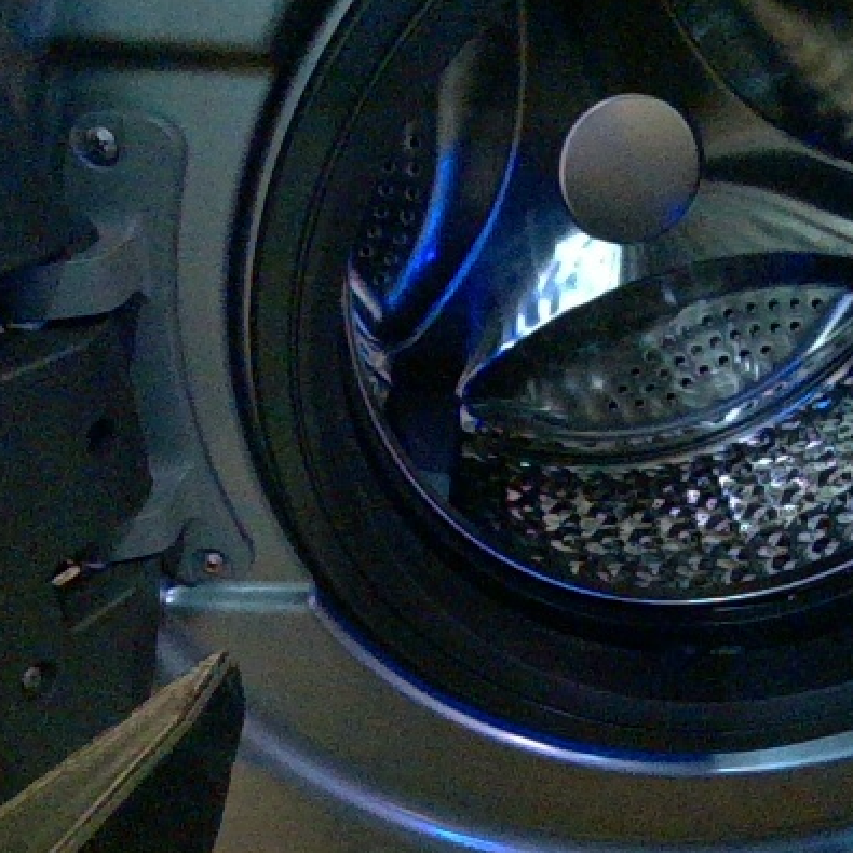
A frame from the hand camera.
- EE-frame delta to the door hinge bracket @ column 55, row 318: 13 centimetres left; 0 centimetres up; 16 centimetres forward.
